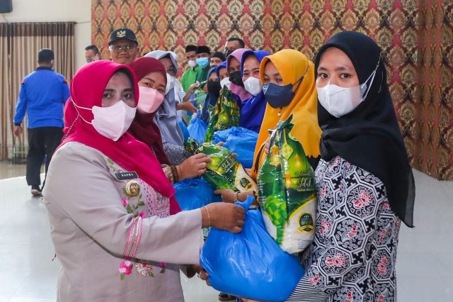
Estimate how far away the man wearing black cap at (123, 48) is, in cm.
390.2
